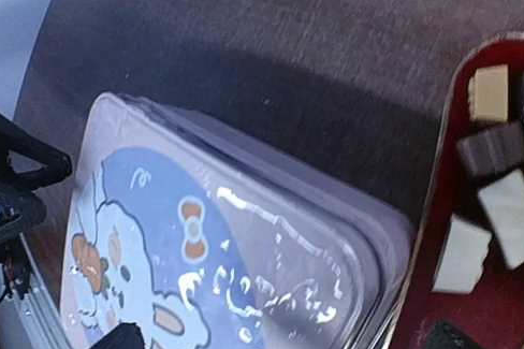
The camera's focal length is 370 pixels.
Which half of the photo should I crop off to remove the part of the tray at [513, 314], right or left?
Right
Taking horizontal pixel position as a number rising toward the right, does the lid at [248, 287] score higher than the chocolate at [497, 148]?
No
Put a dot at the midpoint of the lid at [248, 287] and the chocolate at [497, 148]: is the chocolate at [497, 148] to the dot's right or left?
Right
